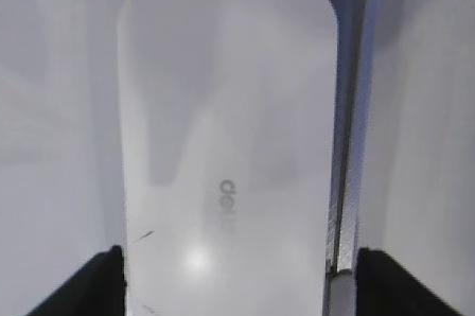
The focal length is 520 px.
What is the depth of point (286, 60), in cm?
14.6
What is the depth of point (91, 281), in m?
0.10
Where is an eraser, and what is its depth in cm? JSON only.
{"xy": [224, 174], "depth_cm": 15.3}
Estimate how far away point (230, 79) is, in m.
0.15
